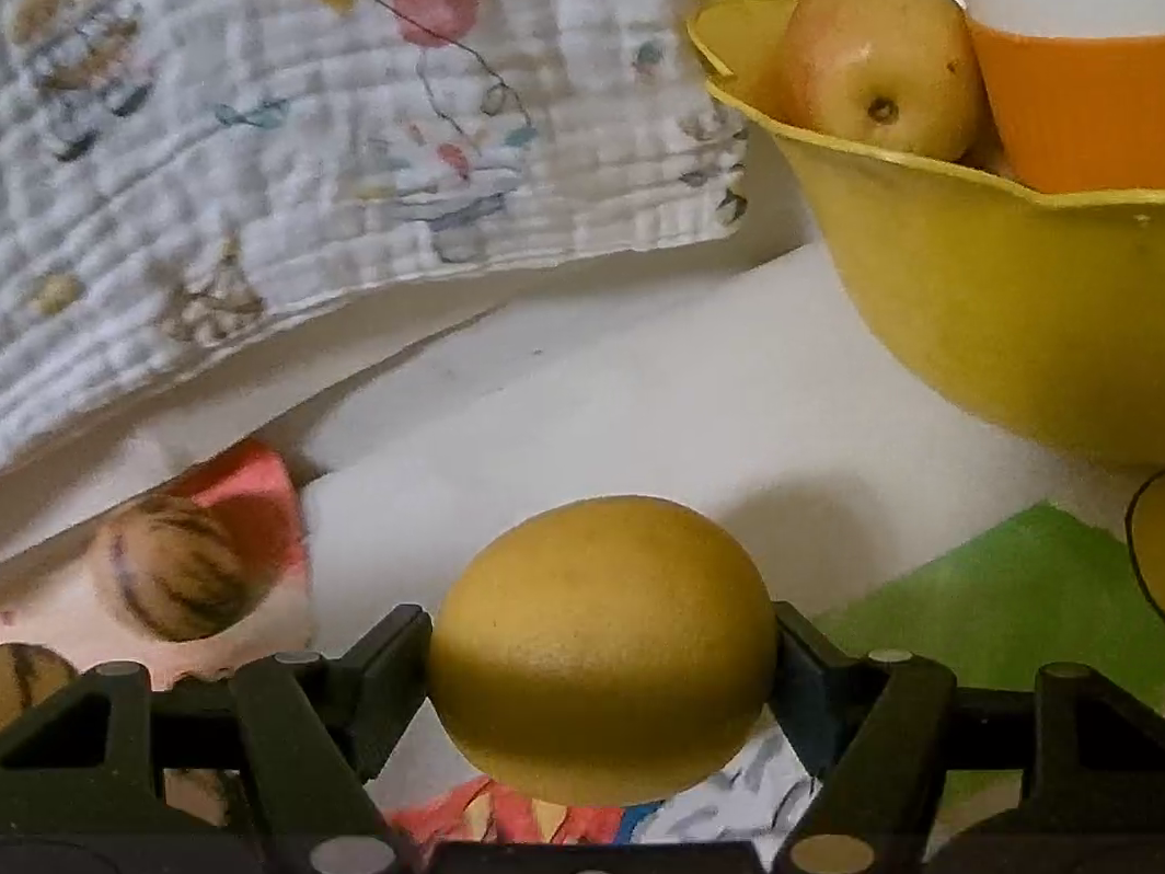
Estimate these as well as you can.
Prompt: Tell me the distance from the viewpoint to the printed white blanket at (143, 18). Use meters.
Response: 0.172 meters

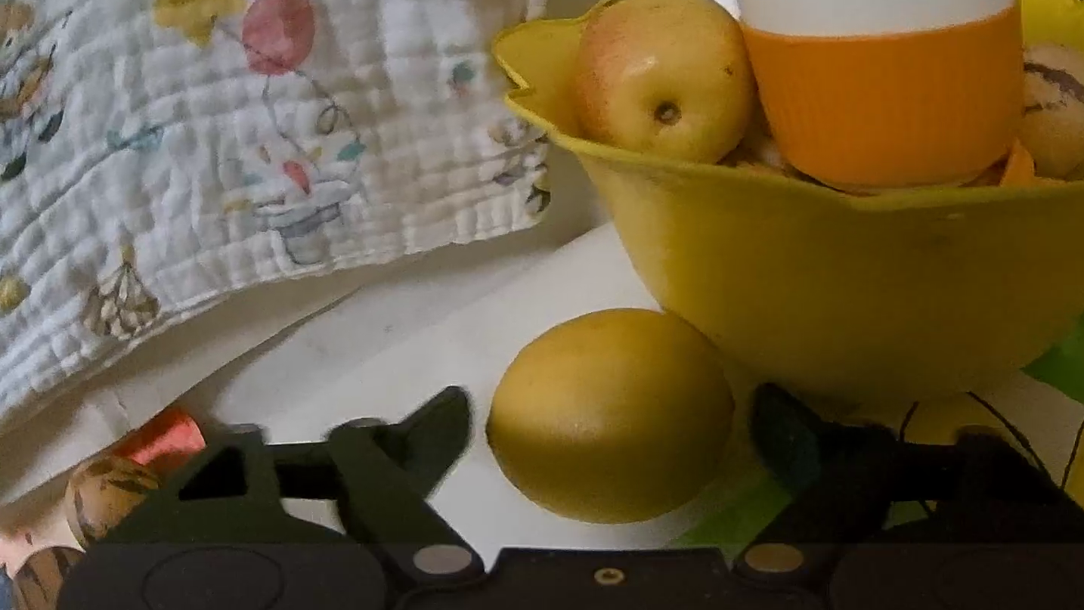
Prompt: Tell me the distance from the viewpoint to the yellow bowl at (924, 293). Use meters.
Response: 0.092 meters

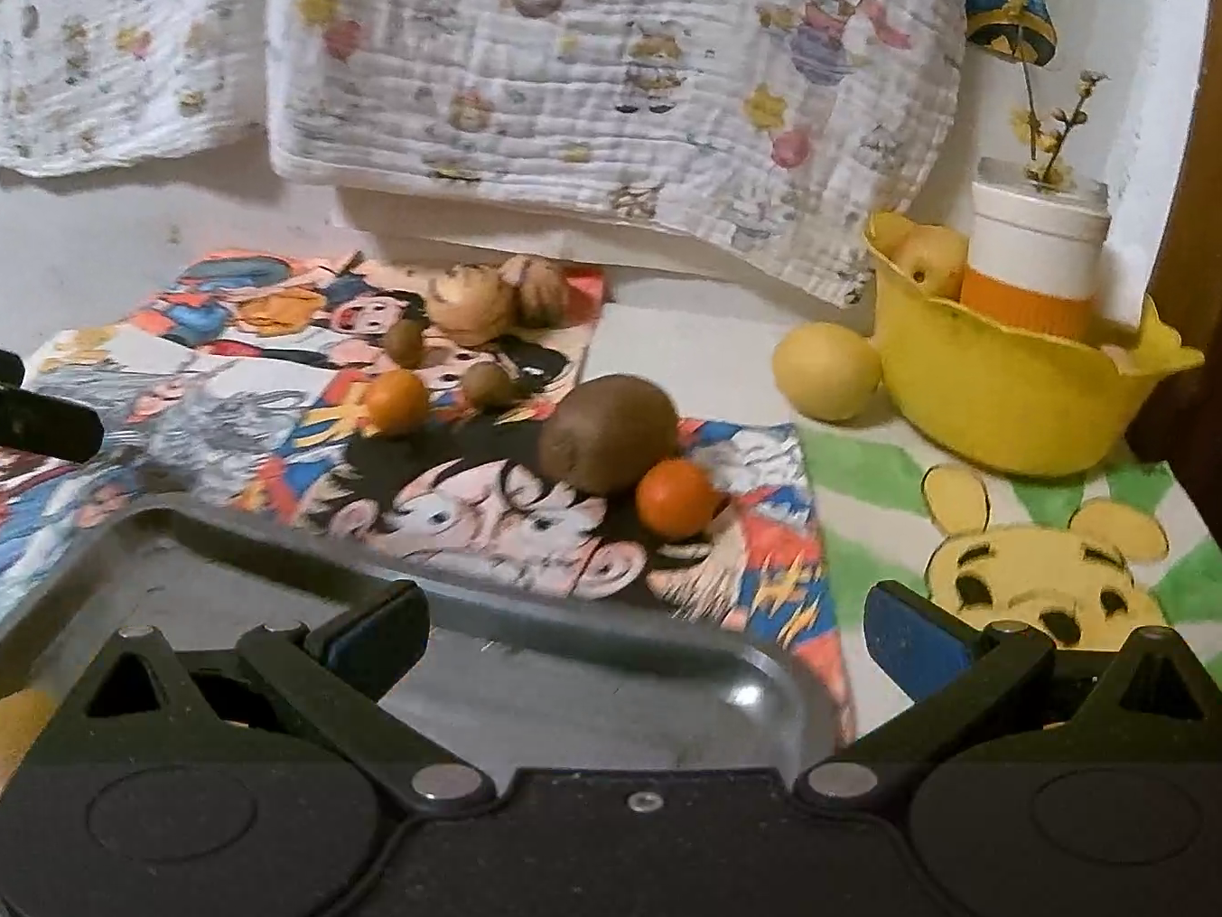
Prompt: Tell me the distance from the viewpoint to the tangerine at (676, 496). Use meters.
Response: 0.279 meters

